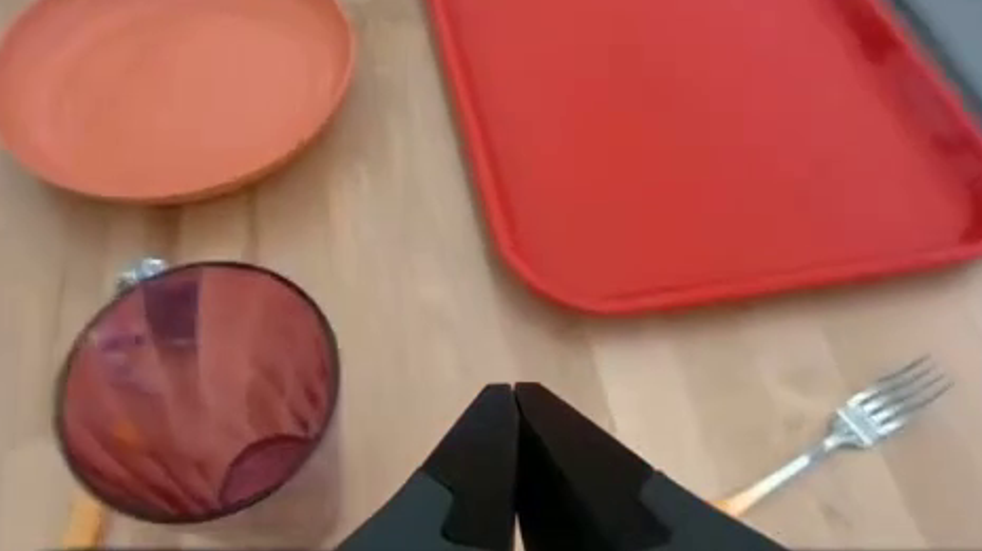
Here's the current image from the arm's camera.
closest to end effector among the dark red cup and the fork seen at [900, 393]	The dark red cup
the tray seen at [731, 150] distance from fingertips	0.419 m
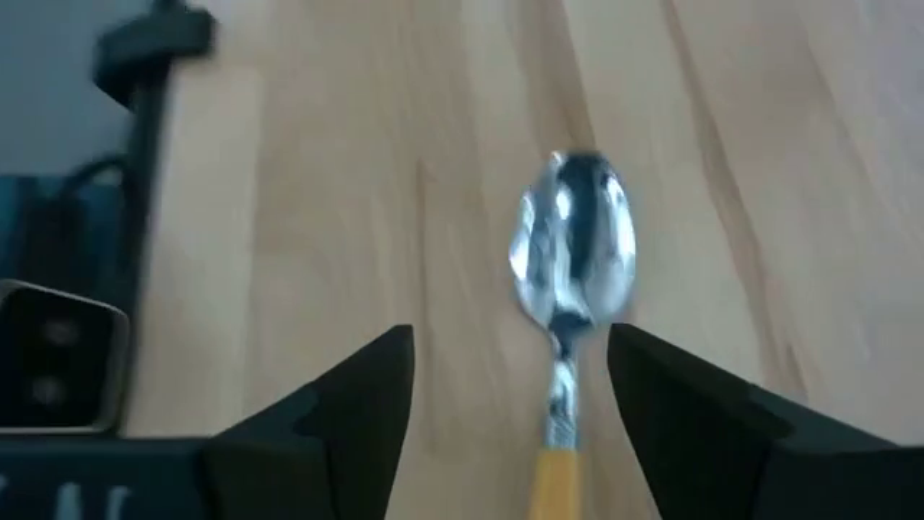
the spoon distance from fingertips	0.053 m
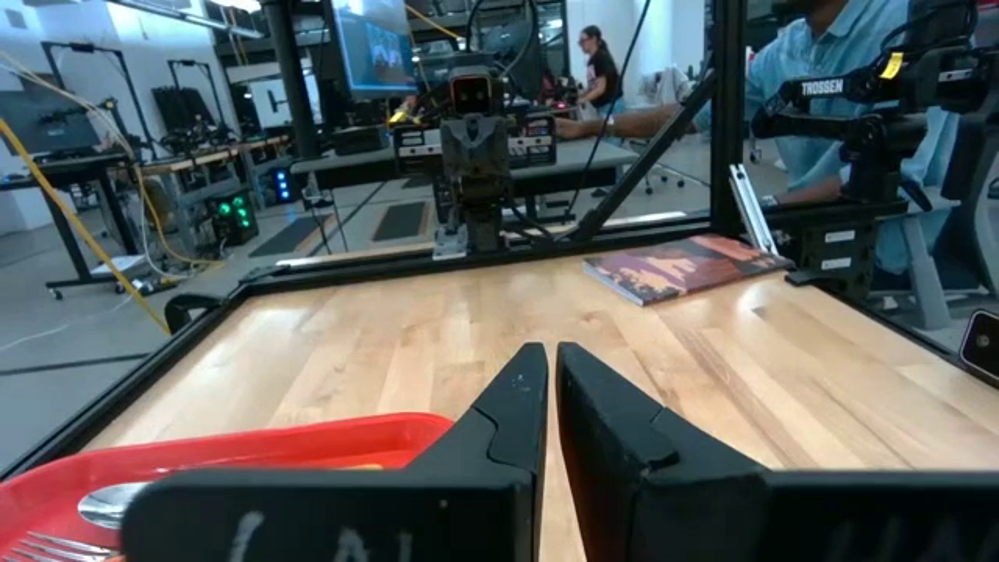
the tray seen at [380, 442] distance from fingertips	0.312 m
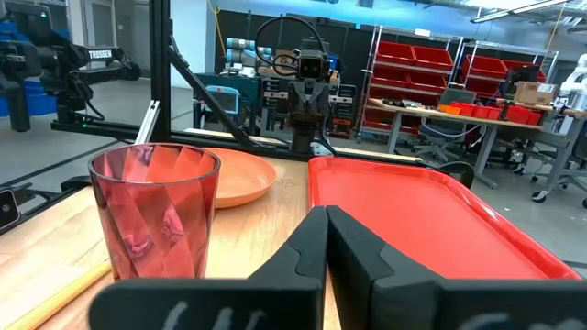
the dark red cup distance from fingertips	0.130 m
